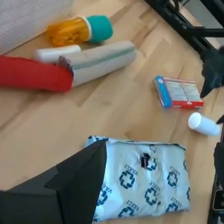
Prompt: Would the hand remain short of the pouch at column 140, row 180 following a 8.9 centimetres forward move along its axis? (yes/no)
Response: Yes

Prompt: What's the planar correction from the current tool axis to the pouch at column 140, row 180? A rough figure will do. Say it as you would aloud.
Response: Left by one centimetre, down by fifteen centimetres

